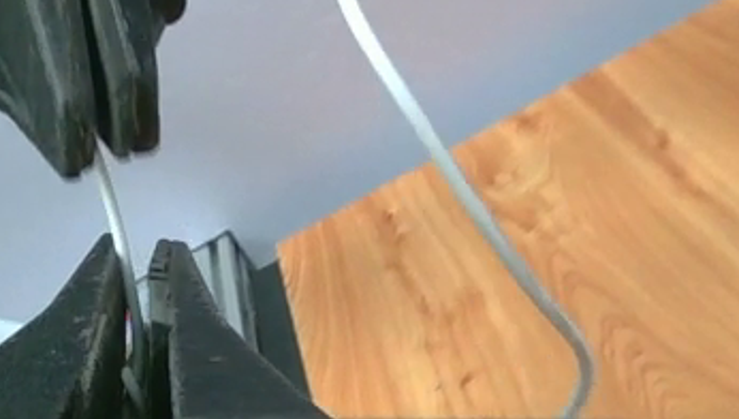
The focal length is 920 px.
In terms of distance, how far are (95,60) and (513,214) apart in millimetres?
512

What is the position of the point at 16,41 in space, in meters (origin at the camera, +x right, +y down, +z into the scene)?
(-0.056, -0.027, 0.138)

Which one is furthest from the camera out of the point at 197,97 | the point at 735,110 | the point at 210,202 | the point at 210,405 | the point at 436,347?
the point at 210,202

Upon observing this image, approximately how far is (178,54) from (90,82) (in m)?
0.577

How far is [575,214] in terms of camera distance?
58.8cm

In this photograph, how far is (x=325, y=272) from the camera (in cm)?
65.8

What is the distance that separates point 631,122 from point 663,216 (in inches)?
3.82

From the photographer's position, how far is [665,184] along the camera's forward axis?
1.878 feet

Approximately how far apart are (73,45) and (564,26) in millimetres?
651

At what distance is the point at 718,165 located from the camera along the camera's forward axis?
22.29 inches

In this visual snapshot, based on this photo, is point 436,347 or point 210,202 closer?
point 436,347

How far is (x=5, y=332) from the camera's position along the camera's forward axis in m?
0.420

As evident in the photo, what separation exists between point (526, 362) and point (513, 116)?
234mm

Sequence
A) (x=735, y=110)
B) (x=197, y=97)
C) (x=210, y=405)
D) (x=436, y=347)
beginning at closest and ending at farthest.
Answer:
(x=210, y=405) < (x=436, y=347) < (x=735, y=110) < (x=197, y=97)

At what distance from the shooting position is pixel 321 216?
2.525ft

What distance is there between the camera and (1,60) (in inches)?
5.87

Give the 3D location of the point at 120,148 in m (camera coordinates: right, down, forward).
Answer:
(-0.032, -0.008, 0.116)

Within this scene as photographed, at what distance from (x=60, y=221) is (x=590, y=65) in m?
0.435

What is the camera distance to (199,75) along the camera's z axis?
686 millimetres

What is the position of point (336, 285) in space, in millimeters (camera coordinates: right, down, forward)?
(-26, 51, 642)

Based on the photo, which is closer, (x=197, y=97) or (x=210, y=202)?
(x=197, y=97)

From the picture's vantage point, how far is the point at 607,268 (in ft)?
1.785
